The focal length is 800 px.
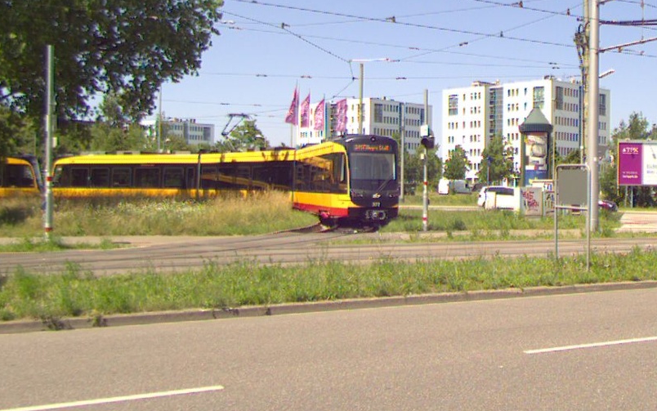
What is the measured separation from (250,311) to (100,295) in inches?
70.3

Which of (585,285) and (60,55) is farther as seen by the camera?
(60,55)

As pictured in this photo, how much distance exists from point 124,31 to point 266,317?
96.6 ft

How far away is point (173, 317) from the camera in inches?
375

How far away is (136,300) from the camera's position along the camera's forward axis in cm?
990

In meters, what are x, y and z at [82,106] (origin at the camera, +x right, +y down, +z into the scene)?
(-12.09, -4.76, 41.83)

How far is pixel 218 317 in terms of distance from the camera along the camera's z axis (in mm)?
9726

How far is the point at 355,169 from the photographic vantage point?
37.9 m

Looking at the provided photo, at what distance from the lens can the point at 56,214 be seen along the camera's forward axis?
919 inches

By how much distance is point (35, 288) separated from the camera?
10.2 metres

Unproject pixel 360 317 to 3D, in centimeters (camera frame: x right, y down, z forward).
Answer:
(39, 123, 926)

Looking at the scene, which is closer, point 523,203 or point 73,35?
point 523,203

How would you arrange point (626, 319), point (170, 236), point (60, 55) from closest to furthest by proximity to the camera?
point (626, 319) → point (170, 236) → point (60, 55)

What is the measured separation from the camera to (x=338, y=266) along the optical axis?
11.9 meters

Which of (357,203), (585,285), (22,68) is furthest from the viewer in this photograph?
(22,68)

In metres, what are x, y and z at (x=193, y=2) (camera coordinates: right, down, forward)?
(-6.12, -8.98, 37.86)

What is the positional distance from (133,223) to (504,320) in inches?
622

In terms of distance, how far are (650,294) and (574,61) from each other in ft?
76.4

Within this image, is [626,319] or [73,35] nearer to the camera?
[626,319]

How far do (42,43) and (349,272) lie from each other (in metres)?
27.7

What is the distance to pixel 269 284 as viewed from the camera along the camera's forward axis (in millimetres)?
10775

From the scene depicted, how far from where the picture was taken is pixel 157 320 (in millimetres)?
9455

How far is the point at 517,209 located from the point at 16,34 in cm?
2041
